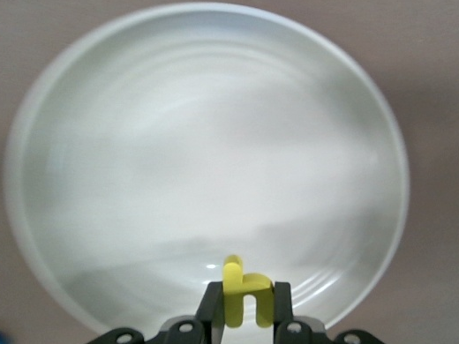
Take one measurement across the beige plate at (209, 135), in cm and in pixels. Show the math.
Actual size ≈ 21.4 cm
Edges: (4, 178), (406, 158)
Apparent size = √((406 - 4)² + (178 - 158)²) = 402 px
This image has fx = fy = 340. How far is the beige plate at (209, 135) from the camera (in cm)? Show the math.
Depth = focal length · actual size / apparent size = 340 · 21.4 / 402 = 18.1 cm
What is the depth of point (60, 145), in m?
0.168
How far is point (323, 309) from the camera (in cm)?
21.3
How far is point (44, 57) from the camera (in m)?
0.165
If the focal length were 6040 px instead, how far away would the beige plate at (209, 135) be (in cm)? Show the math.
Depth = focal length · actual size / apparent size = 6040 · 21.4 / 402 = 321.5 cm
